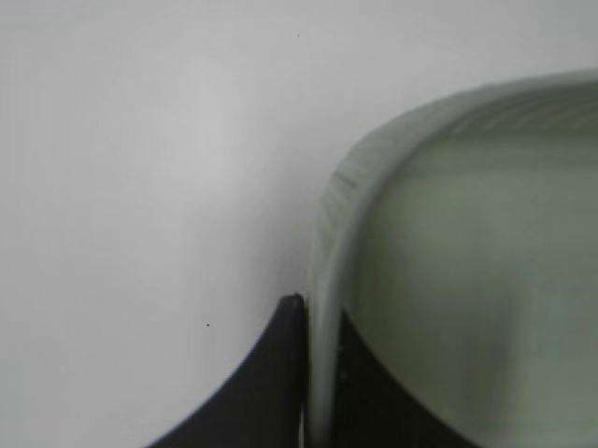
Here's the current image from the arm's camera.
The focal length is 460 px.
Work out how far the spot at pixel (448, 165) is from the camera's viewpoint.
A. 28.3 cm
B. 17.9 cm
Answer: B. 17.9 cm
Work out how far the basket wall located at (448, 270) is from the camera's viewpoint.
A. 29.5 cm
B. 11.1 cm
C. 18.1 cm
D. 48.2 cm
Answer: C. 18.1 cm
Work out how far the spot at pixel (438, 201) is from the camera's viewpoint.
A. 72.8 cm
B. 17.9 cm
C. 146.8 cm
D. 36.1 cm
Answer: B. 17.9 cm
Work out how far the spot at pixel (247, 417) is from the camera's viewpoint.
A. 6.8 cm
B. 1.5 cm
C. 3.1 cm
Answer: A. 6.8 cm
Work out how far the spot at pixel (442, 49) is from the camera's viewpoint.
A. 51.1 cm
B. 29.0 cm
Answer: B. 29.0 cm
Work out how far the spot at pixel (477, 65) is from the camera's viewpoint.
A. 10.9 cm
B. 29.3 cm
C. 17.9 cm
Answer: B. 29.3 cm
